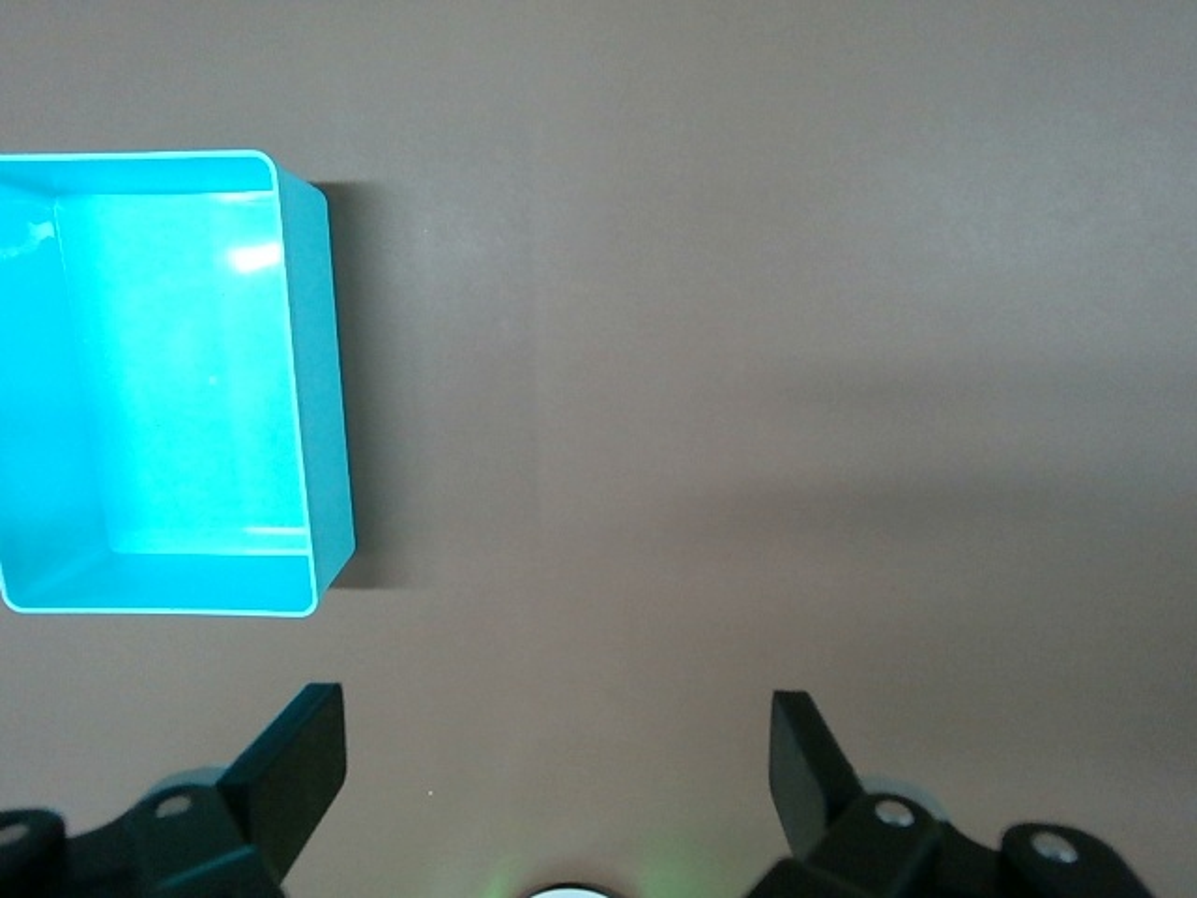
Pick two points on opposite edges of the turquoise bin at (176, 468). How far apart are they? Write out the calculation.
Physical size ≈ 32.8 cm
Edge pixels: (176, 152), (176, 612)
Size in pixels = 612 - 152 = 460 px
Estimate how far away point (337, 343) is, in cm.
58.3
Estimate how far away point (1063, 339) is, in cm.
56.2
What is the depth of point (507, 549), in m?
0.62
